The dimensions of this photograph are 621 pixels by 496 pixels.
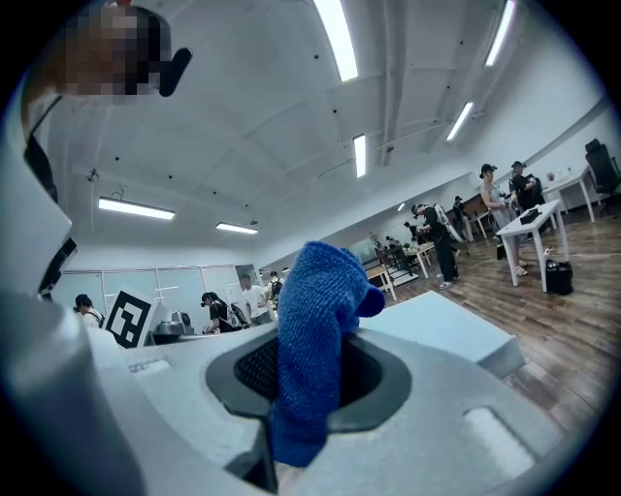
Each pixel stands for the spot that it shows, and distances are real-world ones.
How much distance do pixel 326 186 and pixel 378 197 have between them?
1609 mm

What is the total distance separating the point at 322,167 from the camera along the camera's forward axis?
3.43 m

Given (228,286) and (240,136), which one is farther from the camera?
(228,286)

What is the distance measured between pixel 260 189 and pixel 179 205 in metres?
1.96

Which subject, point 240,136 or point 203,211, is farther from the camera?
point 203,211

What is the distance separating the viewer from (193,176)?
2231mm

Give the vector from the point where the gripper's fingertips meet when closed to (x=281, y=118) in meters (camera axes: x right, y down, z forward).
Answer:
(-0.506, -2.255, 1.829)

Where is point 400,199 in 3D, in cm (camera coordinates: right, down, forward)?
(250.7, -145.7, 369.7)

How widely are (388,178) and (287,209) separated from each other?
329.0cm

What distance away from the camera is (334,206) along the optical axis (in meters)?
4.27

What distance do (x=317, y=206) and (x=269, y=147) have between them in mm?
2306

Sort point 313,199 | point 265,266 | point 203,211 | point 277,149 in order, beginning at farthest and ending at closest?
point 265,266 > point 313,199 > point 203,211 > point 277,149

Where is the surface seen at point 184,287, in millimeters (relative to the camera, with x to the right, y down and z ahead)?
(-2845, 835, 2599)

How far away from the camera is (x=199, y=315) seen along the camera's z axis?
263.0 cm

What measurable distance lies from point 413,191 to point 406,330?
4.35m

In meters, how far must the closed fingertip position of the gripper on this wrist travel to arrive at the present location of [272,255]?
4.96

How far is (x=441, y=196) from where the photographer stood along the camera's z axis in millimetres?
4625

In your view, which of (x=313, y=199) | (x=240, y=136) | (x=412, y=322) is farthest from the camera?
(x=313, y=199)

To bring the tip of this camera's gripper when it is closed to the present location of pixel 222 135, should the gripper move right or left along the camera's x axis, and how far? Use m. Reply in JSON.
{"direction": "left", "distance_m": 1.465}

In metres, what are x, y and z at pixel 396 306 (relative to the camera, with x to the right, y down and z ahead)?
(0.632, 0.429, 0.975)

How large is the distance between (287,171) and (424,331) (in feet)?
12.09

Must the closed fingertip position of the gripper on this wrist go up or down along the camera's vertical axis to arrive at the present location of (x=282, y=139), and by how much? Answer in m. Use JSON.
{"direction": "up", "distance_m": 2.151}

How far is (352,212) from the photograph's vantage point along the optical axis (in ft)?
13.52

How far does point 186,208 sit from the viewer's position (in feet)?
8.91

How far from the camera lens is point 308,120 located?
2.11 meters

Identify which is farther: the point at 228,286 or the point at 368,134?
the point at 228,286

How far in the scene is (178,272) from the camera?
8.428 feet
